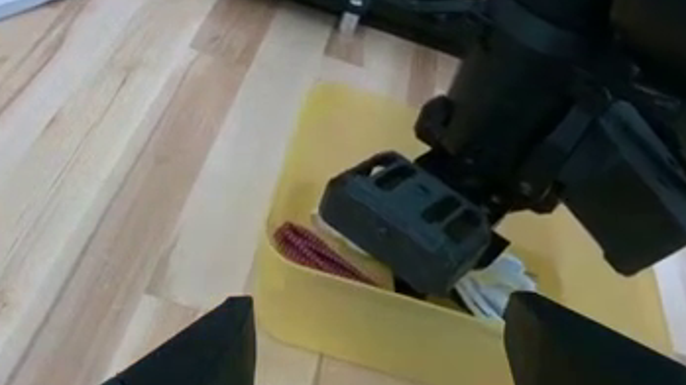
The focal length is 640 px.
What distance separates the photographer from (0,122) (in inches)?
13.38

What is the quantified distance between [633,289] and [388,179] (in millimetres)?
159

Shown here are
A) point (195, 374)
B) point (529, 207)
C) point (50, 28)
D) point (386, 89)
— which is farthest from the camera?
point (386, 89)

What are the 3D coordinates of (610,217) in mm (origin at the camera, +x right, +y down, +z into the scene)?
(107, 10, 259)

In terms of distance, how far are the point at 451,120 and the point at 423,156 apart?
0.073 ft

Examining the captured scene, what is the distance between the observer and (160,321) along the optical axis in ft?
0.95

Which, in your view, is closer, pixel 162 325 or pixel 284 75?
pixel 162 325

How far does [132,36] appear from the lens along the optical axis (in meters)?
0.42

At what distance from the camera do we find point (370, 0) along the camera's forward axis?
494 mm

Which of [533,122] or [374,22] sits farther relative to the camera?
[374,22]

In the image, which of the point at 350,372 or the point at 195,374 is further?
the point at 350,372

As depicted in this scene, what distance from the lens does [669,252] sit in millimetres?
239

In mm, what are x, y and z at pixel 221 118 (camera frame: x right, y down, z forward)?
(-76, -45, 392)

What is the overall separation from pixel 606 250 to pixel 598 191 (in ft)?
0.09

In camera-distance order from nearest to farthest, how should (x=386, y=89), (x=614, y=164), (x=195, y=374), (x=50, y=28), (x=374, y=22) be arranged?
(x=195, y=374) → (x=614, y=164) → (x=50, y=28) → (x=386, y=89) → (x=374, y=22)

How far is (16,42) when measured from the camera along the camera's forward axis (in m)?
0.39

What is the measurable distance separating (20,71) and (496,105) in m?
0.28

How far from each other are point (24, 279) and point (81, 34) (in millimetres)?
192

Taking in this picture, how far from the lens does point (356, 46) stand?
49.1cm

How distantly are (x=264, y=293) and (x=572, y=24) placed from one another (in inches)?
6.56

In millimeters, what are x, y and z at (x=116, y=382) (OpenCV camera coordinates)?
(-26, 22, 72)

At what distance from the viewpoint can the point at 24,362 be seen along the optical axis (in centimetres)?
25.7

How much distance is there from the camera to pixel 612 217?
25.9 centimetres
